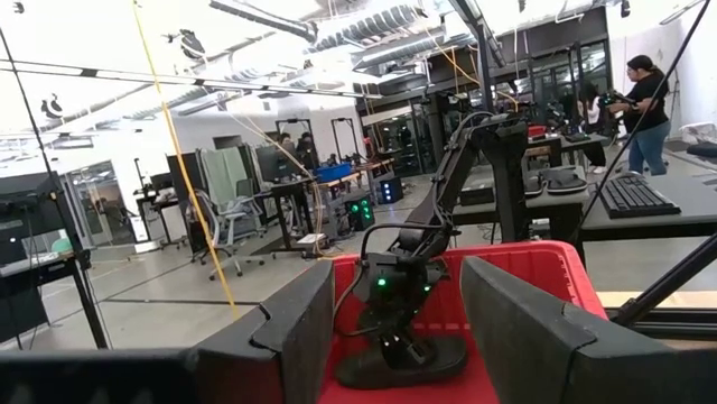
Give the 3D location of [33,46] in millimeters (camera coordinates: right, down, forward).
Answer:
(-2852, -1380, 3120)

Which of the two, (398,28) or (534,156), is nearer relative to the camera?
(534,156)

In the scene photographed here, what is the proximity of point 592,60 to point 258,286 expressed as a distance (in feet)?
17.494

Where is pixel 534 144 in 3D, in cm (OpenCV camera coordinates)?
(157.8, -55.8, 328.1)

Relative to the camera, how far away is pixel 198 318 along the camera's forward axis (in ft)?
10.921

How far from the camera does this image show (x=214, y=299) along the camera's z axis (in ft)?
12.220

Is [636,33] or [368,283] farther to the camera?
[636,33]

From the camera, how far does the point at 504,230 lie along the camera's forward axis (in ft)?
2.253

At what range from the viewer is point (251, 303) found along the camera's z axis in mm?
3424

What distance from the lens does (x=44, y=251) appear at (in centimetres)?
213.0

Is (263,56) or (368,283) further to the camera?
(263,56)

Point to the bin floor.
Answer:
[435, 392]

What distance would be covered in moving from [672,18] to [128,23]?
258.09 inches

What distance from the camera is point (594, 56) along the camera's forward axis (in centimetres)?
501.2

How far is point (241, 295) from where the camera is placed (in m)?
3.662

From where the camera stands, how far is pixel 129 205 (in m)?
6.008

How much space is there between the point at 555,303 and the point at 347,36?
507.9 centimetres

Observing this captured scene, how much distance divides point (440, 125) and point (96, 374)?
51.04 inches
